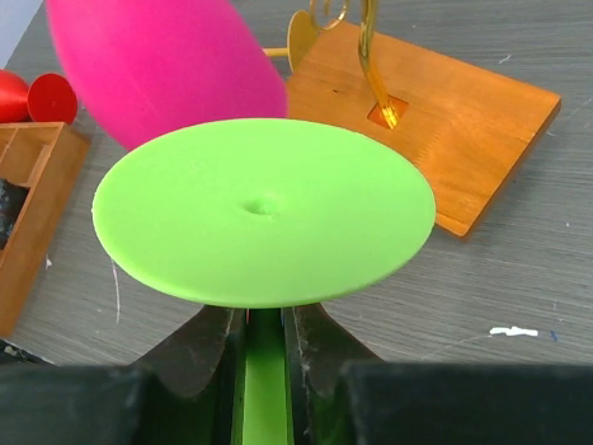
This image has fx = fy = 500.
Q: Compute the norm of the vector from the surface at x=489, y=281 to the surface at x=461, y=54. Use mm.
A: 224
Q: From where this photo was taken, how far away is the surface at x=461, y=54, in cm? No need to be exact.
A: 48
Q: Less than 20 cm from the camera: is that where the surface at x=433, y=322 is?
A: No.
